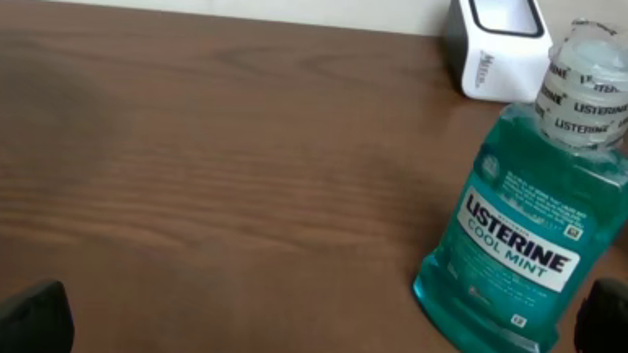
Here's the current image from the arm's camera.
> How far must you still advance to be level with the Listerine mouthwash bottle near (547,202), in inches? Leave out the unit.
4
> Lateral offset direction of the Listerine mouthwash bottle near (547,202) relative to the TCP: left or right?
right
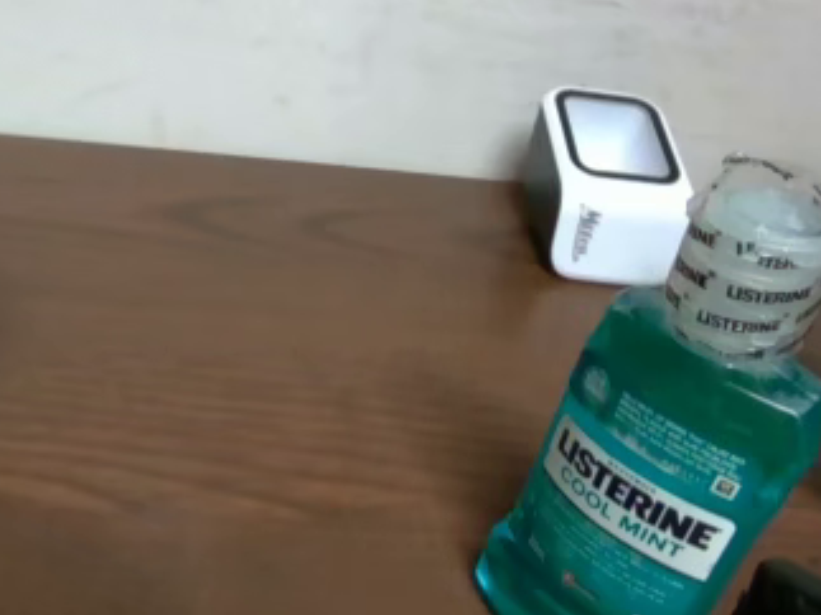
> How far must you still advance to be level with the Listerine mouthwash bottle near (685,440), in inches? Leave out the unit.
4
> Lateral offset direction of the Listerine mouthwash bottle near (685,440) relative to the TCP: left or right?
right
